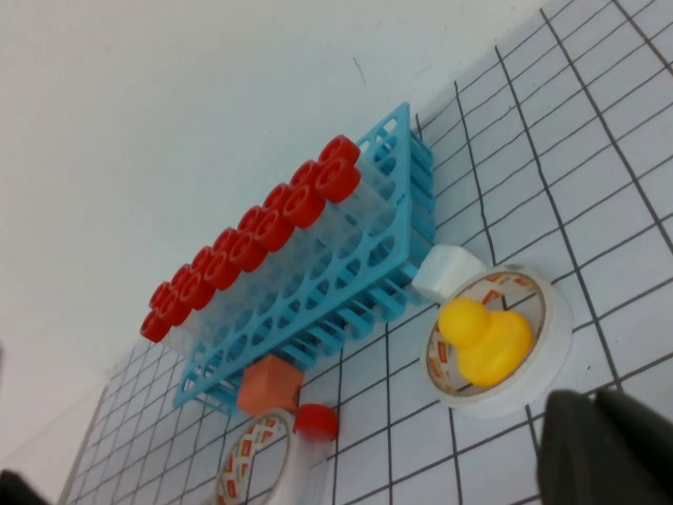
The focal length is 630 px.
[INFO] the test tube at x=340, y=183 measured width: 0.9 inches
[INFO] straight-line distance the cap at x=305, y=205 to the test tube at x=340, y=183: 1.0 inches
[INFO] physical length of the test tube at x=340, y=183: 2.2 inches
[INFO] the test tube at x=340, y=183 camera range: 14.9 inches
